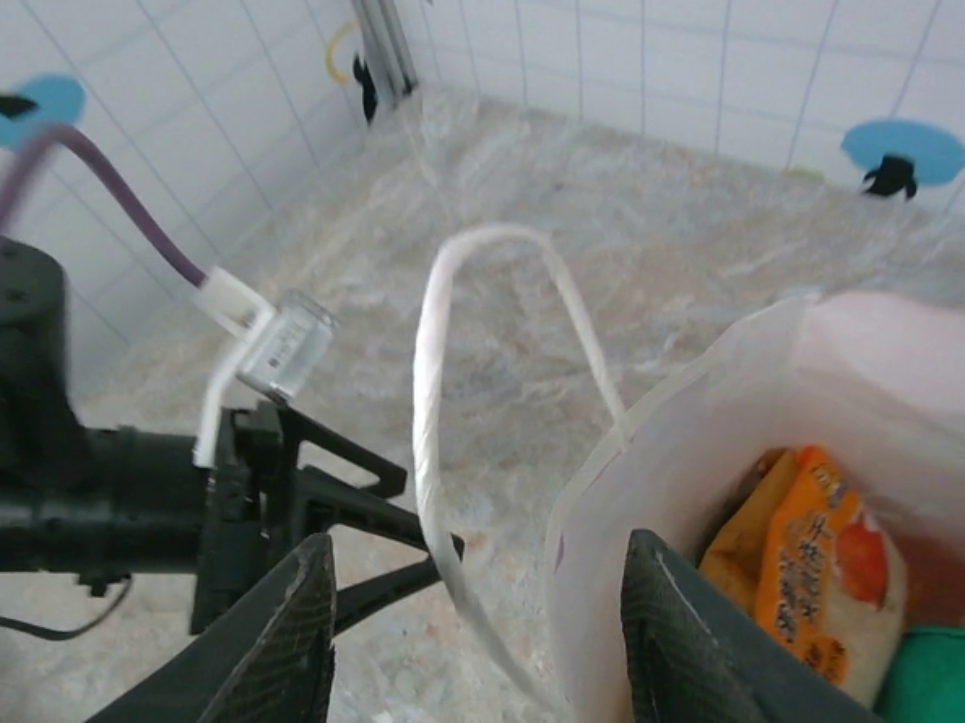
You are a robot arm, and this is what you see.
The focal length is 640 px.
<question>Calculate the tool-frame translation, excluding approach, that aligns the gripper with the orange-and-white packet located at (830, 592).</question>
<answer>5.1 in to the right / 4.4 in down</answer>
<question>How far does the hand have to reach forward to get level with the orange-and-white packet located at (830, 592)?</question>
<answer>approx. 3.8 in</answer>
